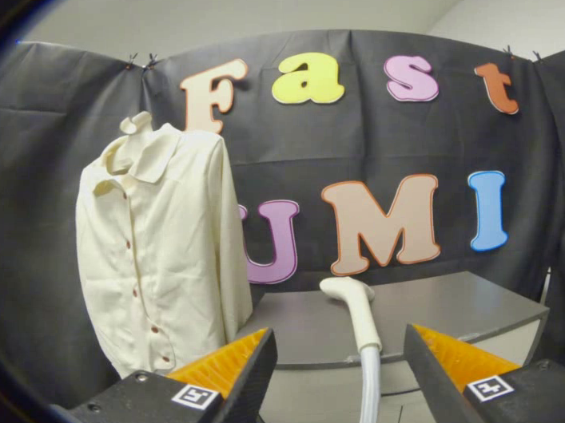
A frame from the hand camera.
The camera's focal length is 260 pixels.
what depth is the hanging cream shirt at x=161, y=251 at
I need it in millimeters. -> 396
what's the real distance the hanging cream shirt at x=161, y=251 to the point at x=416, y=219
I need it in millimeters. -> 650
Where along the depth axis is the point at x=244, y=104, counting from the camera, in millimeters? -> 775
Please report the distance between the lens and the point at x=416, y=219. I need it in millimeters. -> 667
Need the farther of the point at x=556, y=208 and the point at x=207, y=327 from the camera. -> point at x=556, y=208
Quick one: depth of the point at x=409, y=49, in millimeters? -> 661
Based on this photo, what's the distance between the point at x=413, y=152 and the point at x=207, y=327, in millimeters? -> 721
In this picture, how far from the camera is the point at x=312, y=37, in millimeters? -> 734
